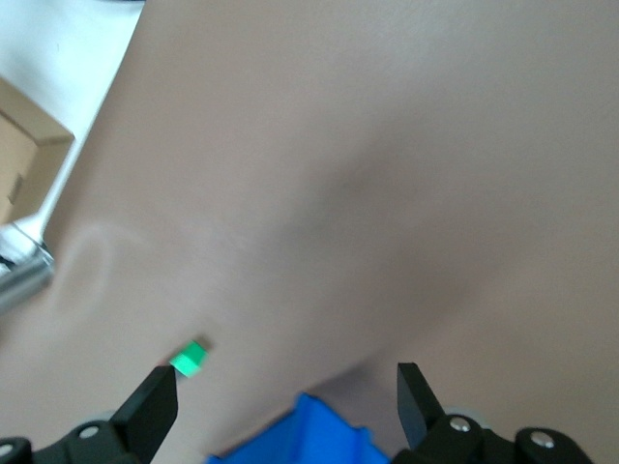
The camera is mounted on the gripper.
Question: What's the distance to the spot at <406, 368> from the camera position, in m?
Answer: 0.142

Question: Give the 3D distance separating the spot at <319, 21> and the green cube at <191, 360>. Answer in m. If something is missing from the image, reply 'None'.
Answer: 0.529

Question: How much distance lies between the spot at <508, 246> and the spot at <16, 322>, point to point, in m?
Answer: 0.851

